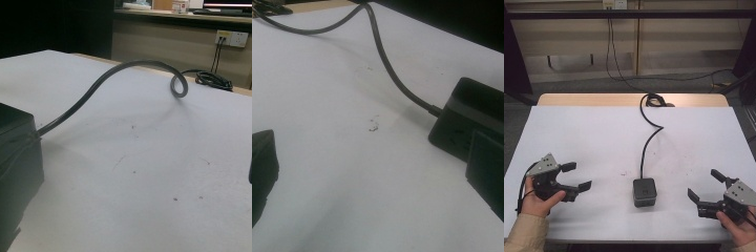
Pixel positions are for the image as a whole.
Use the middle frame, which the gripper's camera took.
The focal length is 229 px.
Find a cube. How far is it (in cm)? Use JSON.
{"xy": [479, 112], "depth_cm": 19.5}
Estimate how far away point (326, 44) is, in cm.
37.0
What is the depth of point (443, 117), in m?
0.215
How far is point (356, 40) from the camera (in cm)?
40.5
